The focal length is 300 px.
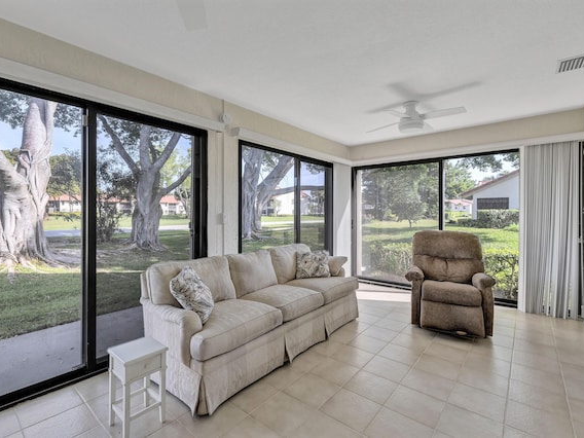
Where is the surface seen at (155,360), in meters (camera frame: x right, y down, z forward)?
(-0.87, 0.91, 1.92)

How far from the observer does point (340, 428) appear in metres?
1.87

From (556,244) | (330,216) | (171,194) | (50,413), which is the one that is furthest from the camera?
(330,216)

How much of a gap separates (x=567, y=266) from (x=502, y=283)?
0.83 m

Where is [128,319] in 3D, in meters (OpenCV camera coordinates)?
(-1.54, 0.94, 2.83)

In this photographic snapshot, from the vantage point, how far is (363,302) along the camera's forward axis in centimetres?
453

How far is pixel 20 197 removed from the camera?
2220mm

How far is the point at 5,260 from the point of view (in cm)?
216

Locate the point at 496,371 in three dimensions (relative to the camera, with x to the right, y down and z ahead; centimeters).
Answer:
(172, 129, 253)

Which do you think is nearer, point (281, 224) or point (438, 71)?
point (438, 71)

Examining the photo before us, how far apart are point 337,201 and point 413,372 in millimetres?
3393

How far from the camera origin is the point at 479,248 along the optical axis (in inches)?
144

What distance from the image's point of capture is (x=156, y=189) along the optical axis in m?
3.03

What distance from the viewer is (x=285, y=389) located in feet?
7.56

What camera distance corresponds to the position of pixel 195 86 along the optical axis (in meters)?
3.13

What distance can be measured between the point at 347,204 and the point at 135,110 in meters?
3.92

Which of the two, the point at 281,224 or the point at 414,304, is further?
the point at 281,224

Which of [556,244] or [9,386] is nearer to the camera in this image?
[9,386]

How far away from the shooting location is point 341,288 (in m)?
3.46

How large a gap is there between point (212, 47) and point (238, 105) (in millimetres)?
1242

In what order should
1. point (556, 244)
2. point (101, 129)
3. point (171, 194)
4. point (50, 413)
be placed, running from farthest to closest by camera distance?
point (556, 244), point (171, 194), point (101, 129), point (50, 413)

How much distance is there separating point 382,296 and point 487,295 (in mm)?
1860

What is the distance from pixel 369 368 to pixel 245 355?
110 centimetres
